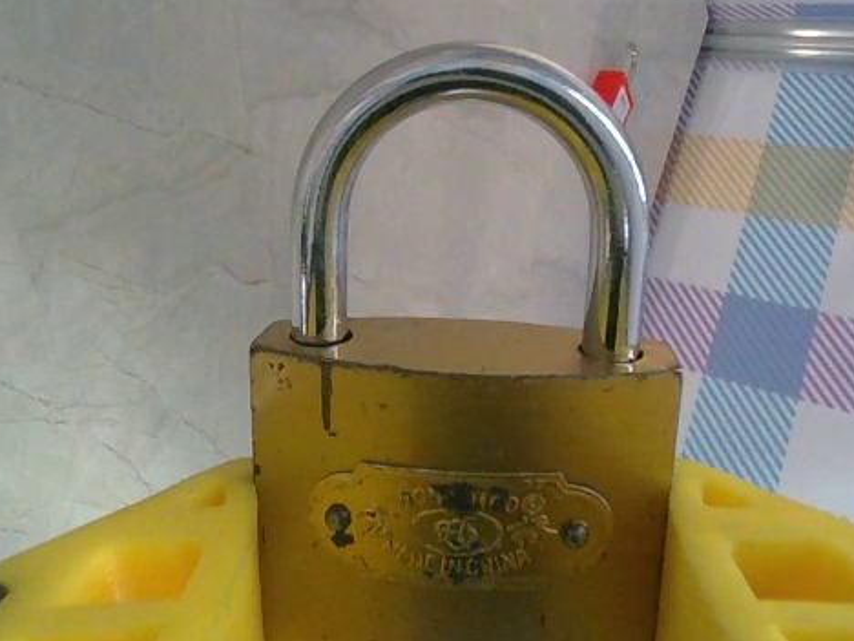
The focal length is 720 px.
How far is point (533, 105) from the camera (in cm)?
7.2
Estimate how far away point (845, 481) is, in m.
0.62
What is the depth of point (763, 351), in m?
0.69
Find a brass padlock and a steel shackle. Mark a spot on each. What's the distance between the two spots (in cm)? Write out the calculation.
Brass padlock: pixel (464, 472), depth ~ 6.9 cm
Steel shackle: pixel (437, 73), depth ~ 7.2 cm
Offset in the image plane ~ 3.9 cm
Depth offset = 7.2 - 6.9 = 0.3 cm
Straight-line distance = sqrt(offset in the image plane**2 + depth offset**2) = sqrt(3.9**2 + 0.3**2) = 3.9 cm
